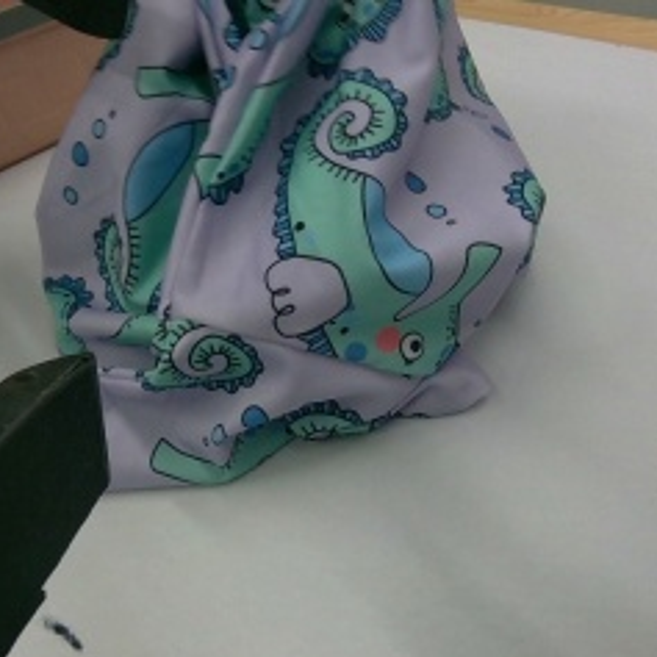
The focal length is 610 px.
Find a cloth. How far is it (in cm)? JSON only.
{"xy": [300, 237], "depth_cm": 17.5}
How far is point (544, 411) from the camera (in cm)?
19.7
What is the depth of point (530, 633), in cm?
15.1
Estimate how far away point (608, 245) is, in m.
0.248
